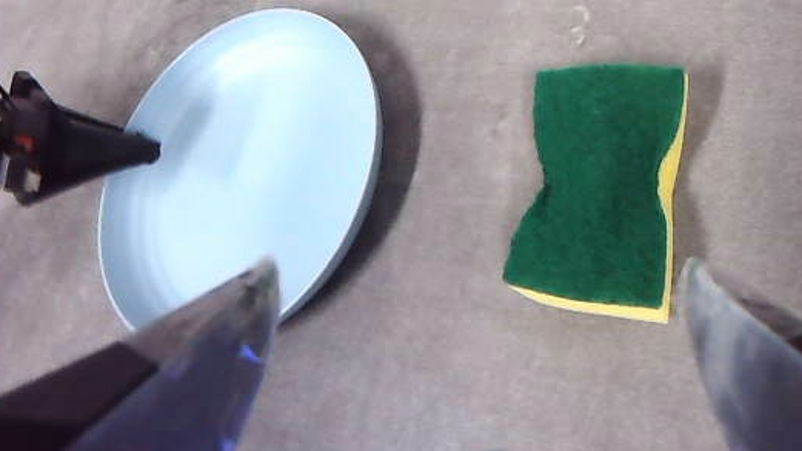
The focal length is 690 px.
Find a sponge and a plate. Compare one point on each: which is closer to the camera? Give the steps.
Sponge: pixel (591, 243), depth ≈ 27.3 cm
Plate: pixel (263, 120), depth ≈ 41.8 cm
Depths: 27.3 < 41.8
Closer: sponge
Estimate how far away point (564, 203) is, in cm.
28.8
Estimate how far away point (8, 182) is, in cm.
35.1
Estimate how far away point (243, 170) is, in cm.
41.2
